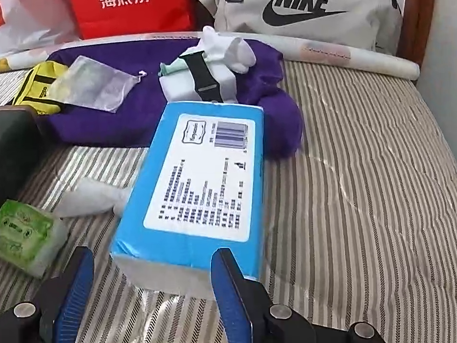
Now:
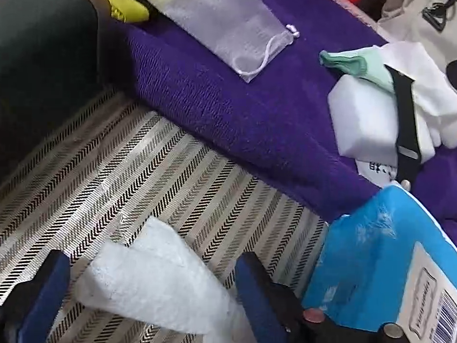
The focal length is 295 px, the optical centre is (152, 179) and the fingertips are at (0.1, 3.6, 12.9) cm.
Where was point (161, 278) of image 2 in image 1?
[91, 194]
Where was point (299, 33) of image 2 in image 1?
[146, 72]
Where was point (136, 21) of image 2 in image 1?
[54, 112]
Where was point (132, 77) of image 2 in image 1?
[59, 136]
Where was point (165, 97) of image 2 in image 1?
[77, 137]
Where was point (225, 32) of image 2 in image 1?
[98, 95]
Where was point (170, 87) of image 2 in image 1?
[78, 132]
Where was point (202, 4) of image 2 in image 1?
[82, 88]
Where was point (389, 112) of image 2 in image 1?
[188, 77]
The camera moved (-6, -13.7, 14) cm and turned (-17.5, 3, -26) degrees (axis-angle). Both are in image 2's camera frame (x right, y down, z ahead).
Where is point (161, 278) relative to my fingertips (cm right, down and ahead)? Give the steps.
Same point in image 1: (91, 194)
Lens distortion: small
Without the rotation = (91, 194) rotated by (17.5, -3, 26) degrees = (92, 71)
Parallax in y = 71 - 278 = -207 px
Pixels from centre = 71 - 179 = -108 px
Depth = (focal length * move down - pixels from centre * move ahead) / parallax = (295 * (-13.7) - (-108) * 14) / (-207) = (-4041.5 - (-1512)) / (-207) = -2529.5 / (-207) = 12.2 cm
Right of the camera ≈ 0.4 cm
Down from the camera ≈ 4.3 cm
Offset = (right, down, depth) - fingertips = (0.4, 4.3, 12.2) - (0.1, 3.6, 12.9) = (0.3, 0.7, -0.7) cm
If I closed now, would that point be between the fingertips? yes
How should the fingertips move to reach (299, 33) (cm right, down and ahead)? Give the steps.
Same point in image 1: (146, 72)
Lens distortion: too large to triangulate
Depth by eye ≈ 21.4 cm
Right of the camera ≈ 13.0 cm
Down from the camera ≈ -12.9 cm
Offset = (right, down, depth) - fingertips = (13.0, -12.9, 21.4) - (0.1, 3.6, 12.9) = (12.9, -16.5, 8.5) cm
If I closed now, would that point be between the fingertips? no
